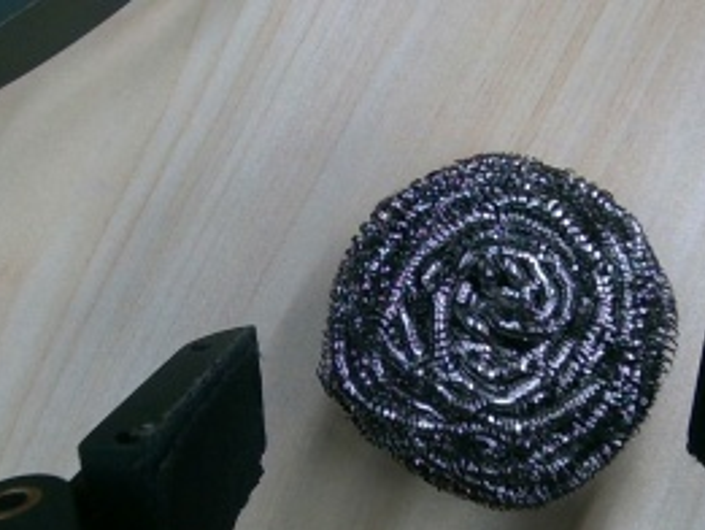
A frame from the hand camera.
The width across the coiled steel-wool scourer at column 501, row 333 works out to 5.3 centimetres.
